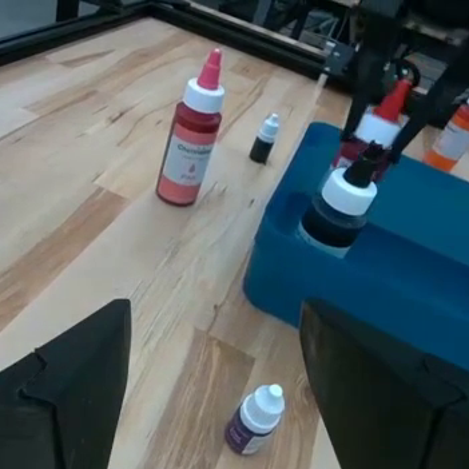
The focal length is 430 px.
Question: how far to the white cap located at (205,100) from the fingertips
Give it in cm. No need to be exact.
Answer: The fingertips are 22 centimeters from the white cap located at (205,100).

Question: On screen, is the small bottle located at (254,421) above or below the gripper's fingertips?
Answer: In the image, the small bottle located at (254,421) is below the gripper's fingertips.

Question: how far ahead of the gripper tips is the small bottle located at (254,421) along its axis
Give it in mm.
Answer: 61 millimeters from the fingertips.

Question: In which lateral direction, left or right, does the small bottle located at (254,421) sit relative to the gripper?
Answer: That's right.

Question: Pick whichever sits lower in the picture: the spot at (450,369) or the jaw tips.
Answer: The spot at (450,369) is lower in the picture.

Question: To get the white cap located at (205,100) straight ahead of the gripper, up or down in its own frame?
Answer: In the tool frame, pointing straight at the white cap located at (205,100) requires the gripper to move up.

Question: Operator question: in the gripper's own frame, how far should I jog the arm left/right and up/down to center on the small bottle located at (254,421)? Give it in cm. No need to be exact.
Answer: The alignment correction needed for the small bottle located at (254,421) in gripper coordinates is 2 centimeters to the right and 9 centimeters down.

